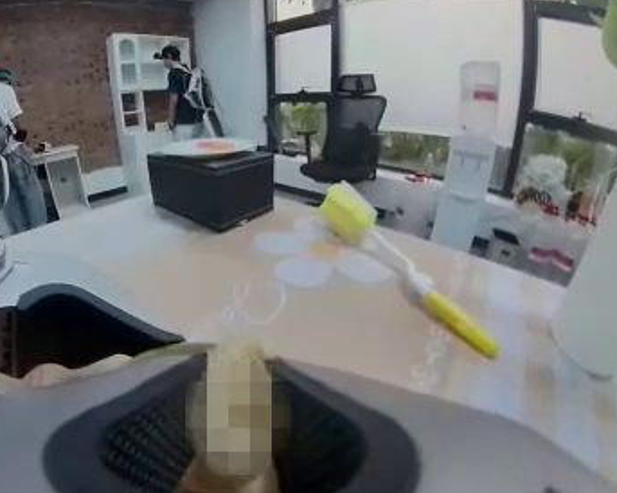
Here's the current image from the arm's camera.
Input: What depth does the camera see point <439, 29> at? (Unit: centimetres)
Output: ~190.3 cm.
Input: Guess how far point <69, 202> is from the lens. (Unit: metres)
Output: ~2.133 m.
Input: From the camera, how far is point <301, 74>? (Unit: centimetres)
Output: ~273.5 cm.
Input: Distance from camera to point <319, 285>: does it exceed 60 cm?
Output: No.
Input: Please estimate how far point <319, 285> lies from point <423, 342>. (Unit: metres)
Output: ~0.111 m.
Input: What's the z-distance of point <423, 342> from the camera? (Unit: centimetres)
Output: ~22.4 cm.
